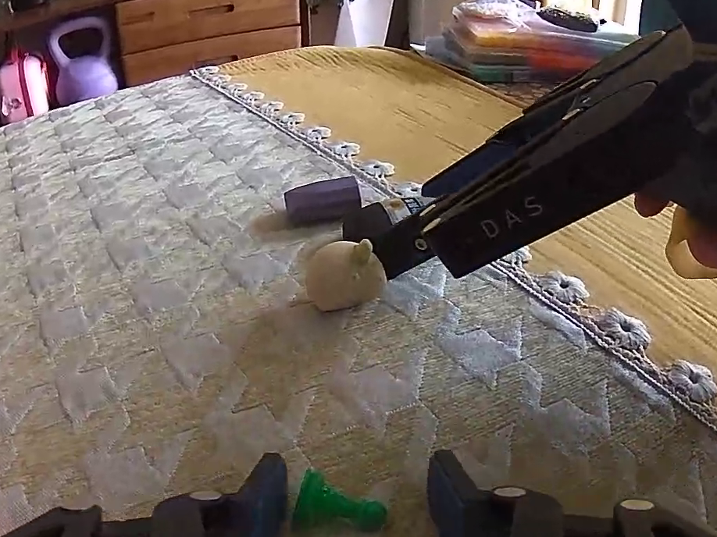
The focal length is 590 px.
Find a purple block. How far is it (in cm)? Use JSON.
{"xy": [322, 200], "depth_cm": 27.7}
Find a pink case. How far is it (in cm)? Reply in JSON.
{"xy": [22, 87], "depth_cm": 124.4}
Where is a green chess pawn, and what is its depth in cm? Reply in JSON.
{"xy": [322, 503], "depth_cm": 15.7}
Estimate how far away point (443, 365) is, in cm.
20.7
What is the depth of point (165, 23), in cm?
130.9
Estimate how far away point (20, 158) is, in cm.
37.2
